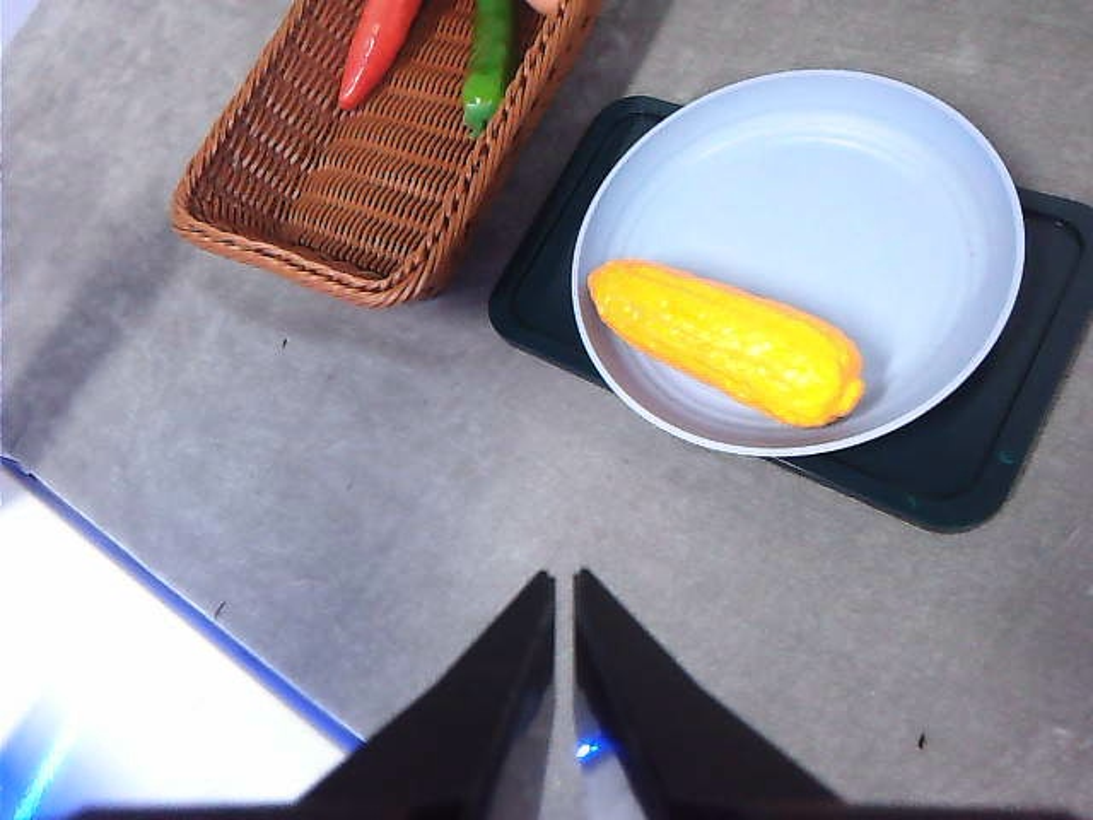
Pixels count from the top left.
Longest visible extent of the corn? Answer: ~135 mm
How wide is the plate from the gripper's point of view? Answer: ~195 mm
Looking at the corn, how wide is it? Answer: ~43 mm
Not the pixel distance, the real one: how far is the black tray at pixel (943, 474) from the corn at pixel (764, 351)? Answer: ~91 mm
Is the plate nearer the camera than the black tray, or is it the reverse? Answer: the black tray
